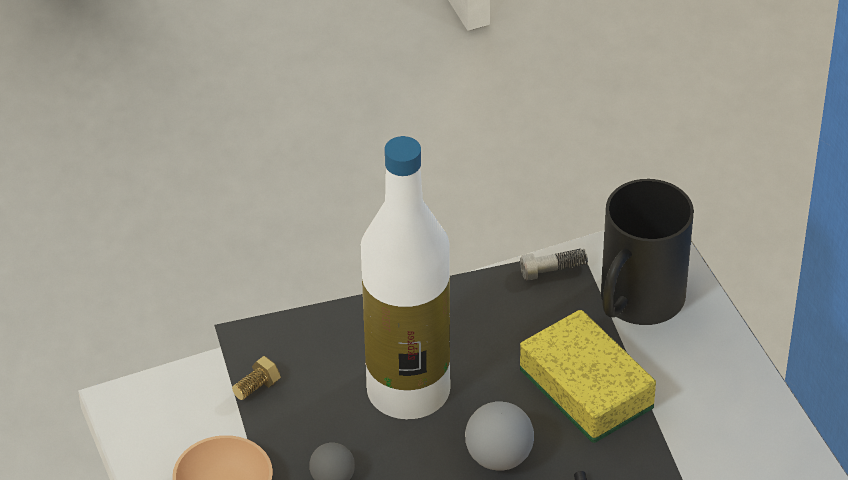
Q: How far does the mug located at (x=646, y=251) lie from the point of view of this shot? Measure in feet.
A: 7.4 ft.
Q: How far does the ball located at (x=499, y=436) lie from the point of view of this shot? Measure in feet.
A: 7.1 ft.
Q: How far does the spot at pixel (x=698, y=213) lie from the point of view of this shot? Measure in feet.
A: 11.7 ft.
